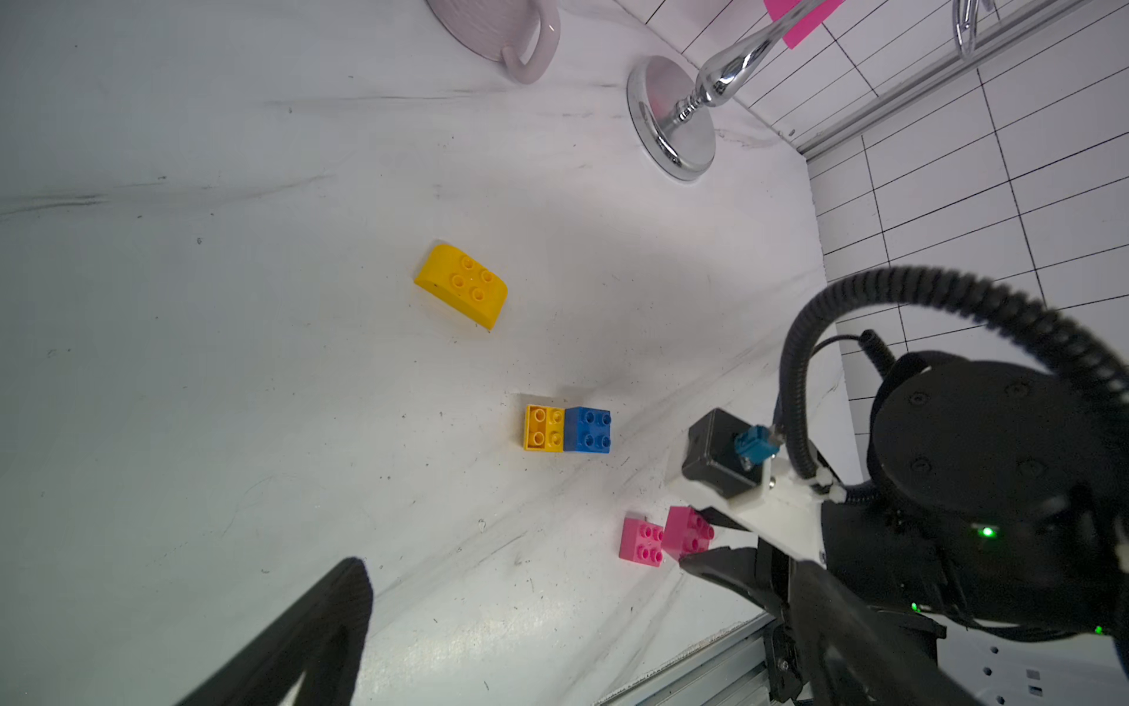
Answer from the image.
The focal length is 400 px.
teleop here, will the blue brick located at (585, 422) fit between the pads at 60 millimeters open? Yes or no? Yes
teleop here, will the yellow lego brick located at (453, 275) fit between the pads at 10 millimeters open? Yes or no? No
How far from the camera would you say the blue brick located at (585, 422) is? 299 millimeters
